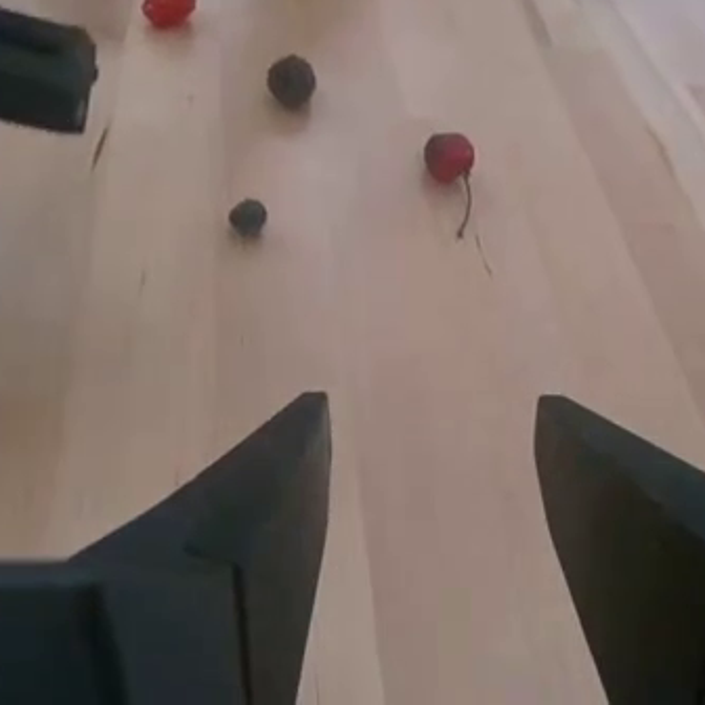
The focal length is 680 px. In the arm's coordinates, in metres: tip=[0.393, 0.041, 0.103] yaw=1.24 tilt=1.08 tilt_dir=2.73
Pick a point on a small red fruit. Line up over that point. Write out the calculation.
Small red fruit: at (447, 152)
Where the gripper would land: (343, 646)
Gap right in the image ≈ 0.039 m
Gap up in the image ≈ 0.209 m
Image right, in the arm's axes = (cos(yaw), sin(yaw)) = (cos(1.24), sin(1.24)) = (0.325, 0.946)
Image up, in the arm's axes = (-sin(yaw), cos(yaw)) = (-0.946, 0.325)
Move = gap right × image right + gap up × image up = 0.039 × (0.325, 0.946) + 0.209 × (-0.946, 0.325) = (-0.185, 0.105) m
Target = tip + move = (0.393, 0.041) + (-0.185, 0.105) = (0.208, 0.146) m
Distance to move = √((-0.185)² + 0.105²) = 0.213 m
Lined up before moving (within 0.02 m)? 0.213 ≥ 0.02, so no
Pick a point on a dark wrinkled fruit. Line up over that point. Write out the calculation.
Dark wrinkled fruit: at (248, 219)
Where the gripper would land: (343, 646)
Gap right in the image ≈ -0.045 m
Gap up in the image ≈ 0.156 m
Image right, in the arm's axes = (cos(yaw), sin(yaw)) = (cos(1.24), sin(1.24)) = (0.325, 0.946)
Image up, in the arm's axes = (-sin(yaw), cos(yaw)) = (-0.946, 0.325)
Move = gap right × image right + gap up × image up = -0.045 × (0.325, 0.946) + 0.156 × (-0.946, 0.325) = (-0.162, 0.008) m
Target = tip + move = (0.393, 0.041) + (-0.162, 0.008) = (0.231, 0.049) m
Distance to move = √((-0.162)² + 0.008²) = 0.162 m
Lined up before moving (within 0.02 m)? 0.162 ≥ 0.02, so no
